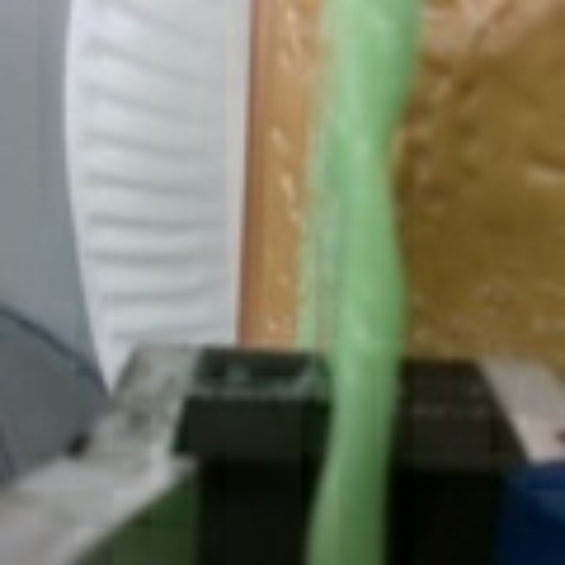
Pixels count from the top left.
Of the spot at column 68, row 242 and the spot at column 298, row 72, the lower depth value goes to the spot at column 298, row 72.
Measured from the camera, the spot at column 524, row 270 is 0.099 m away.
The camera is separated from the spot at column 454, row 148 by 0.099 m.
